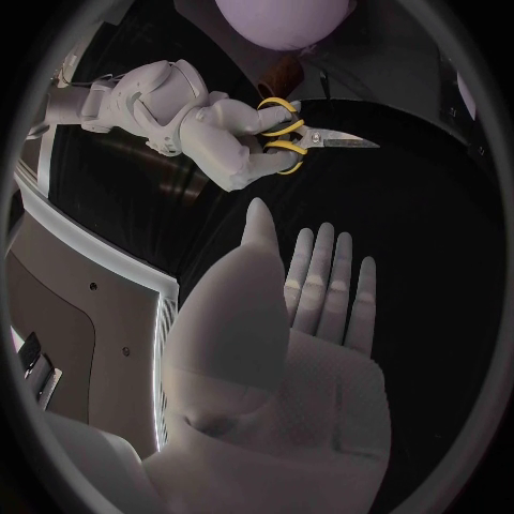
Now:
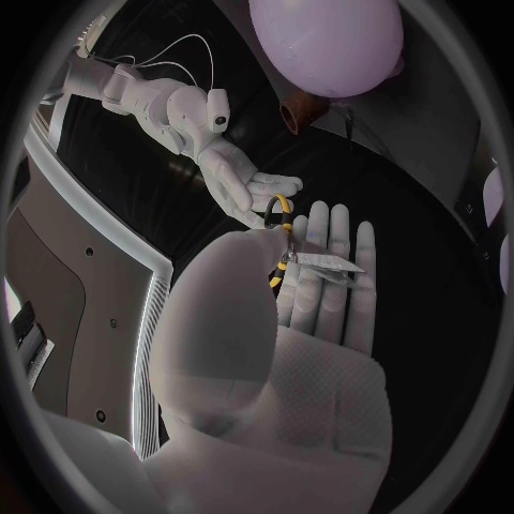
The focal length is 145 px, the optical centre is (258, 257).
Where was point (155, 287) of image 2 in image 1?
[163, 307]
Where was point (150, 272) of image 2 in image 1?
[156, 294]
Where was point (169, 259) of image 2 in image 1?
[174, 277]
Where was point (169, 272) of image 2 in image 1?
[175, 290]
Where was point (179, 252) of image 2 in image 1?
[182, 267]
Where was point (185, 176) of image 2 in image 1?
[176, 193]
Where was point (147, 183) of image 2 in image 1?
[140, 206]
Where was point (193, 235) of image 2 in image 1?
[193, 247]
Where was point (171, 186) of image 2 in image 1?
[165, 204]
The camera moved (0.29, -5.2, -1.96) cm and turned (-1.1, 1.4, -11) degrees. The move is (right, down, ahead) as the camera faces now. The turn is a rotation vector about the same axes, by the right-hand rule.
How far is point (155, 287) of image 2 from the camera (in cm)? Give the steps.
Same point in image 1: (163, 307)
Lens distortion: too large to triangulate
Estimated depth ≈ 121.9 cm
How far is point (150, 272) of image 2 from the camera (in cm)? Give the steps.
Same point in image 1: (156, 294)
Lens distortion: too large to triangulate
Estimated depth ≈ 123.1 cm
